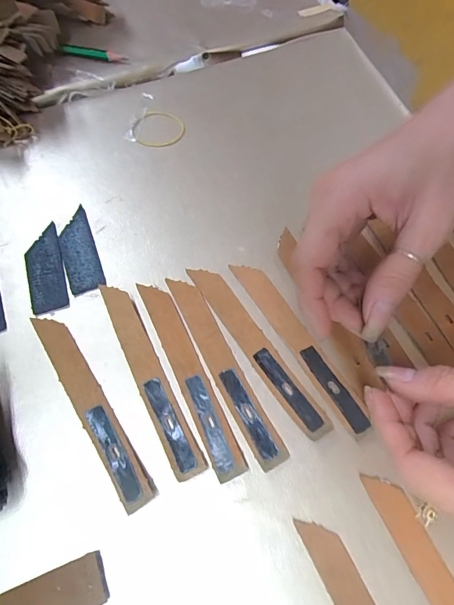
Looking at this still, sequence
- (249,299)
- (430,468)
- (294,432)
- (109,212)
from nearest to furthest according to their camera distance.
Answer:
(430,468) → (294,432) → (249,299) → (109,212)

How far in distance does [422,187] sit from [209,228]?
138 millimetres

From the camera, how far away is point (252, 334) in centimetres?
24.0

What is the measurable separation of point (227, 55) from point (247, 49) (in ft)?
0.06

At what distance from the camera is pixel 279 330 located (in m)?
0.24

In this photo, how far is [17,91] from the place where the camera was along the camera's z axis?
12.04 inches

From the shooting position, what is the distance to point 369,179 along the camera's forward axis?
0.19 meters

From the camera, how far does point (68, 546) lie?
7.75 inches

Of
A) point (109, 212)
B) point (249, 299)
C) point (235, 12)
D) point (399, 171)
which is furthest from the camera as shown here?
point (235, 12)

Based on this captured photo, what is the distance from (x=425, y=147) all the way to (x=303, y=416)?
0.493 feet

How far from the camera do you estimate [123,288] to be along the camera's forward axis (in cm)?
25.3

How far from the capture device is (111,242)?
271 mm

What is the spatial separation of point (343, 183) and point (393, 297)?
0.209ft

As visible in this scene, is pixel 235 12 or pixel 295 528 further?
pixel 235 12

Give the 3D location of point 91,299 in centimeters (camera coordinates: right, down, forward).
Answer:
(-8.6, -0.2, 25.2)

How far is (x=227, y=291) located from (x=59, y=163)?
16.9 cm

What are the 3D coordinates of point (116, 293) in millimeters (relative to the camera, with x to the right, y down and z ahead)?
(-71, -6, 251)

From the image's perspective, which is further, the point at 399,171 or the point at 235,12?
the point at 235,12

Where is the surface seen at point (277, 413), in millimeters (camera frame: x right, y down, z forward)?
(29, 63, 222)

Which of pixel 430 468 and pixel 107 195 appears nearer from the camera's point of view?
pixel 430 468

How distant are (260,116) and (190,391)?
0.23m

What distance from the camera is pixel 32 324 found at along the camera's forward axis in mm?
244

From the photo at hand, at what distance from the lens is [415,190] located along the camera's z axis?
0.610 ft
